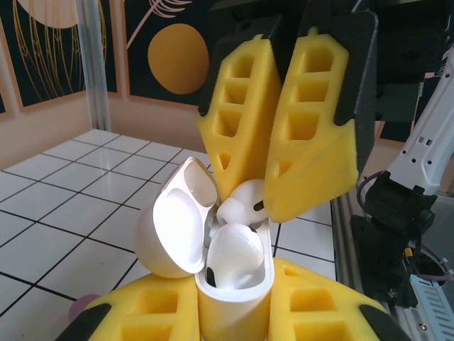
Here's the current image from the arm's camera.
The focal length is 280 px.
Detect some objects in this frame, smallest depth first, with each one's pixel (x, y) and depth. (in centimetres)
pink round object: [79, 305]; 32.9 cm
framed art print: [42, 38]; 64.9 cm
framed art print: [169, 44]; 74.1 cm

